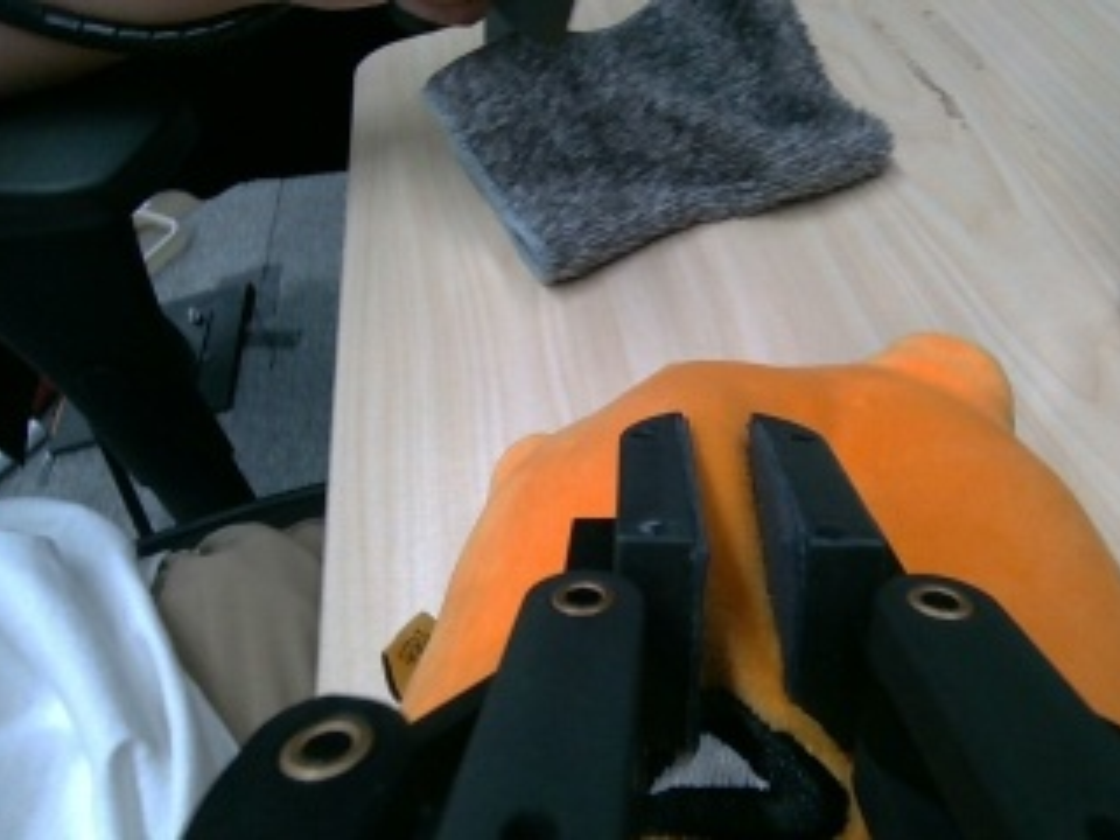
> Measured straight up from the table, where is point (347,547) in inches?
about 0.0 inches
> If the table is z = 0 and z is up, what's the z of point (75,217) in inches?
about 1.5 inches
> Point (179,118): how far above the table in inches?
about 1.7 inches
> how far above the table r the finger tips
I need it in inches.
about 3.9 inches
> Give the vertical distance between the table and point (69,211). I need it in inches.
about 1.7 inches
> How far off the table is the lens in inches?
about 7.7 inches
